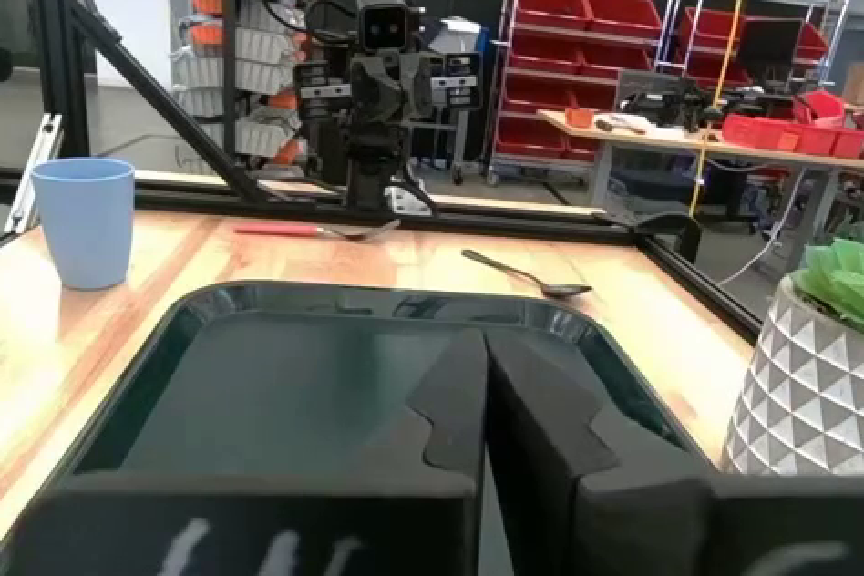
Query: how long is the cup located at <84, 186>
[1] 5.3 cm [2] 23.7 cm [3] 11.2 cm
Result: [3]
Query: Which is the closer of the two, the spoon located at <558, 287> or the cup located at <84, 186>?
[1] the cup [2] the spoon
Result: [1]
